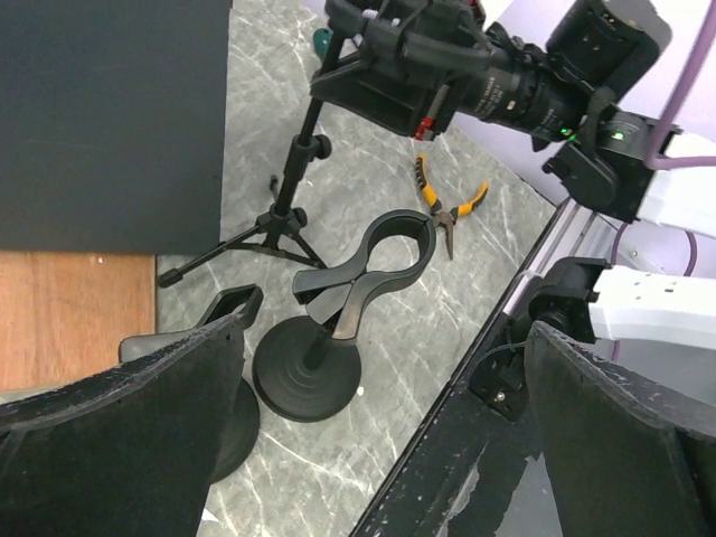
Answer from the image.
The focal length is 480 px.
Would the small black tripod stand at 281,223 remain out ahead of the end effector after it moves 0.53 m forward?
No

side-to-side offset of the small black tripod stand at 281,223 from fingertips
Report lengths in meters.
0.120 m left

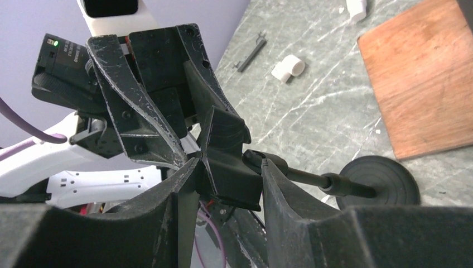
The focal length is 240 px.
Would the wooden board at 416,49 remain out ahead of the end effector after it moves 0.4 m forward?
No

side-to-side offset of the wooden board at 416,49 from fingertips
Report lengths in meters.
0.258 m right

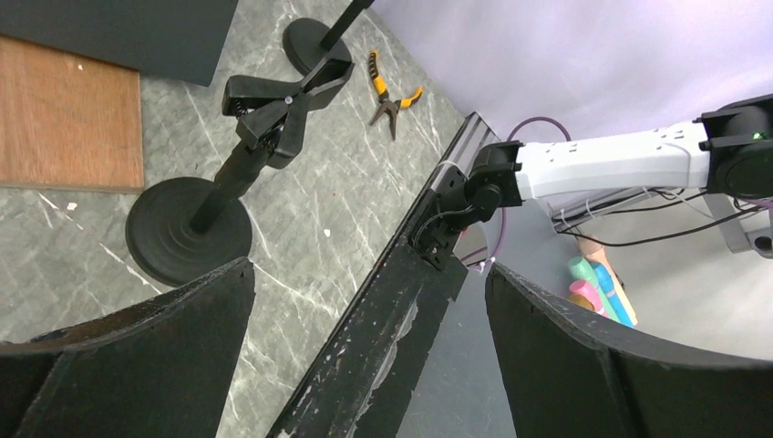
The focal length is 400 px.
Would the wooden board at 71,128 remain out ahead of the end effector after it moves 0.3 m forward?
No

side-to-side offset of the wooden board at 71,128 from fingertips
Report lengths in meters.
0.264 m left

